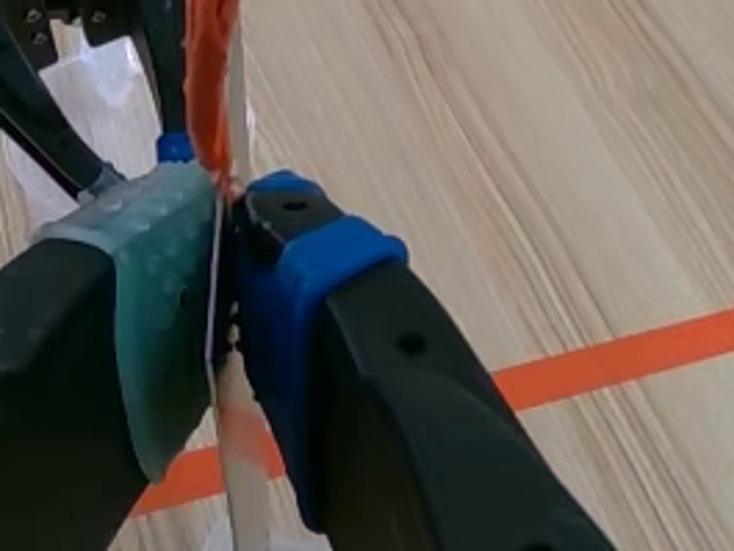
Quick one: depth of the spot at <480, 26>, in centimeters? approximately 59 centimeters
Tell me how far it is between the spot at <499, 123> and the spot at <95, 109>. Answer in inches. approximately 8 inches
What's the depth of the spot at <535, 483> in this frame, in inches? approximately 3 inches
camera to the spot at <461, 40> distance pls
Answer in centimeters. approximately 58 centimeters
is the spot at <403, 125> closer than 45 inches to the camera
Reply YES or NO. YES
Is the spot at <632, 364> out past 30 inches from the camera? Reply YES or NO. NO
